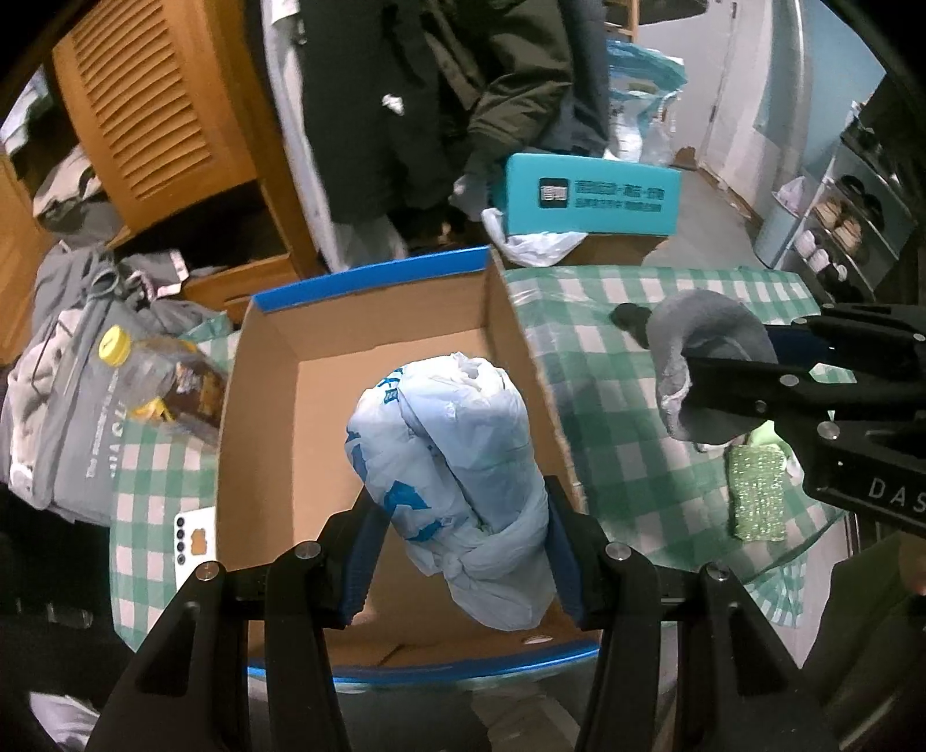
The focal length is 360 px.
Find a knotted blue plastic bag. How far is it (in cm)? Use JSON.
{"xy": [452, 469], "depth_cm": 8.8}
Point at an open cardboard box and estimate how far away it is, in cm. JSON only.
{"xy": [370, 346], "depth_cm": 37.1}
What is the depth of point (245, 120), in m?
0.407
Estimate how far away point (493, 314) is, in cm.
32.6
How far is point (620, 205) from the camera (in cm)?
50.4
